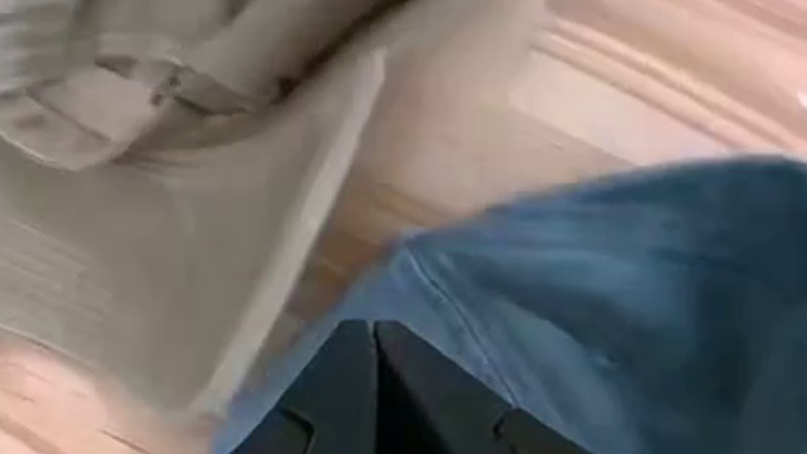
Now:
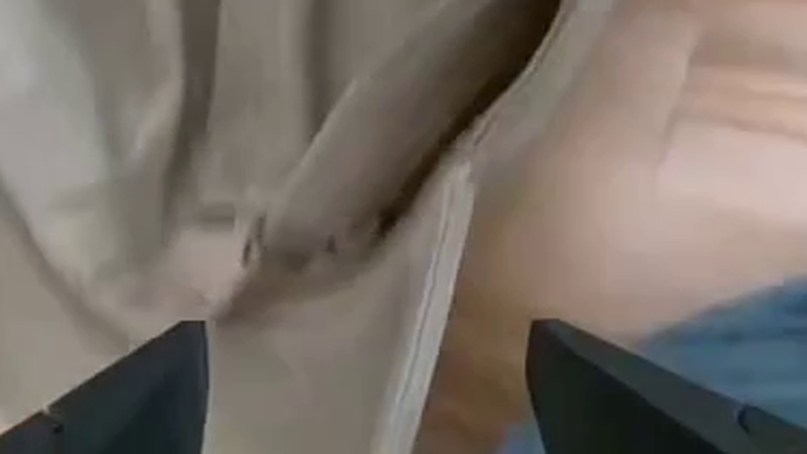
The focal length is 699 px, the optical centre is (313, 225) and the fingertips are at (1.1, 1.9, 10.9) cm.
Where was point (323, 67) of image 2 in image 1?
out of view
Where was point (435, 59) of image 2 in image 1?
out of view
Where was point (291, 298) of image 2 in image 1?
[184, 145]
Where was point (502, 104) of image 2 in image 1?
[411, 5]
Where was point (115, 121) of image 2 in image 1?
out of view
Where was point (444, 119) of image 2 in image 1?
[354, 13]
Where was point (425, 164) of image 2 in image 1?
[330, 47]
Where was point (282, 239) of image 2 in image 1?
[200, 90]
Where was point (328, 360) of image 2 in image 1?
[222, 198]
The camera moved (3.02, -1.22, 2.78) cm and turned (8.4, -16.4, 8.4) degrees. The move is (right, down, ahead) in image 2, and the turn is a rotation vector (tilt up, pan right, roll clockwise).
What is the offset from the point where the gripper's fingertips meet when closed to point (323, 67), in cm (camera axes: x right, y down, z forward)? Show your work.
Same point in image 1: out of view, so can't triangulate
Depth by eye ≈ 20.0 cm
Right of the camera = (x - centre x) * depth / focal length = (323 - 313) * 20.0 / 699 = 0.3 cm
Down from the camera = (y - centre y) * depth / focal length = (67 - 225) * 20.0 / 699 = -4.5 cm
Offset = (right, down, depth) - fingertips = (0.3, -4.5, 20.0) - (1.1, 1.9, 10.9) = (-0.8, -6.4, 9.1) cm
If I closed now, would that point be between the fingertips? no
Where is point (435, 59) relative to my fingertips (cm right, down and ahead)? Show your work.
Same point in image 1: out of view, so can't triangulate
Depth by eye ≈ 15.3 cm
Right of the camera = (x - centre x) * depth / focal length = (435 - 313) * 15.3 / 699 = 2.7 cm
Down from the camera = (y - centre y) * depth / focal length = (59 - 225) * 15.3 / 699 = -3.6 cm
Offset = (right, down, depth) - fingertips = (2.7, -3.6, 15.3) - (1.1, 1.9, 10.9) = (1.6, -5.5, 4.4) cm
If I closed now, would that point be between the fingertips? no
